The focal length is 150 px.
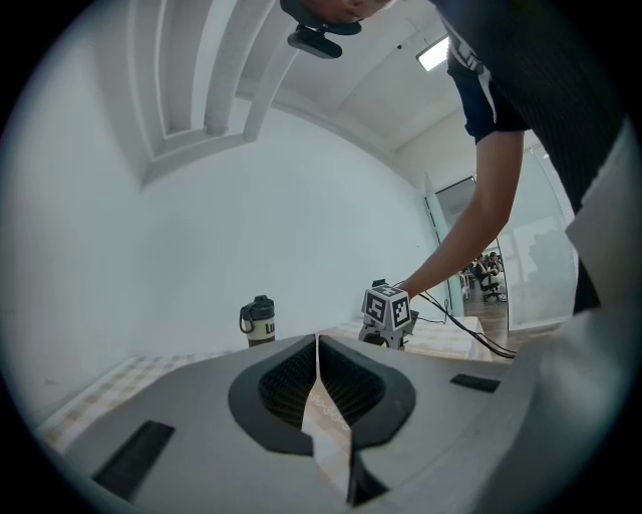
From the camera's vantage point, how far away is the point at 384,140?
2.08 m

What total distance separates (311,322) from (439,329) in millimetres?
582

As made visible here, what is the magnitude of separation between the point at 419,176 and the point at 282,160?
8.179 ft

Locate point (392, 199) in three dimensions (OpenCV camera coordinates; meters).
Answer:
(0.800, -0.645, 1.548)

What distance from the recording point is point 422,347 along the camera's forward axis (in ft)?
1.26

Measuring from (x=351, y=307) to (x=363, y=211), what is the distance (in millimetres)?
750

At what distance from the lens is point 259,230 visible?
0.67m

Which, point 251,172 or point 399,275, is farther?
point 399,275

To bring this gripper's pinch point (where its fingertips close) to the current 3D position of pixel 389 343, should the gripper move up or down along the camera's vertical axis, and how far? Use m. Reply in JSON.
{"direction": "down", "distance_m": 0.136}

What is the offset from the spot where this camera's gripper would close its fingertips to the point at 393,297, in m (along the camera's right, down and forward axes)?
(0.130, 0.025, 0.158)

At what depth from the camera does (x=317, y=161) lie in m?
1.01

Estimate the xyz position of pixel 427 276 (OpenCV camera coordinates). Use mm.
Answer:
(240, 45, 299)

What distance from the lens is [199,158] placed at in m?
0.55

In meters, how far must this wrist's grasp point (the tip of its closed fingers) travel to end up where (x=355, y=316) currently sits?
0.86

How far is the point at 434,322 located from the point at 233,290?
92.5 centimetres

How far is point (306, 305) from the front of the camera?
725 mm

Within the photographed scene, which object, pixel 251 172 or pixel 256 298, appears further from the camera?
pixel 251 172

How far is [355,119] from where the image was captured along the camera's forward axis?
173.1 cm

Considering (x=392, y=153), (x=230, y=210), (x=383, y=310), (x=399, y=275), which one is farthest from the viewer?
(x=392, y=153)

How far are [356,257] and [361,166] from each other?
0.99 meters

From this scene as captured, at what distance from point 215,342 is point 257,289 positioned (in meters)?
0.28

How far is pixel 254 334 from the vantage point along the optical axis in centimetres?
33.9

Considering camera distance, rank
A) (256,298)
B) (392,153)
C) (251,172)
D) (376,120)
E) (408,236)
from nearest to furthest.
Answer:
(256,298) → (251,172) → (408,236) → (376,120) → (392,153)

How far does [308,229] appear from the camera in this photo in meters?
0.83

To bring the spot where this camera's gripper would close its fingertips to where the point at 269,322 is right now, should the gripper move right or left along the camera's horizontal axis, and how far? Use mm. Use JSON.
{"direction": "left", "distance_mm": 143}

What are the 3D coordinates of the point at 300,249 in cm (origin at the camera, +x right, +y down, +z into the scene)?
(-10.8, -3.7, 77.5)

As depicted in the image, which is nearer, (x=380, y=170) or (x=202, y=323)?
(x=202, y=323)
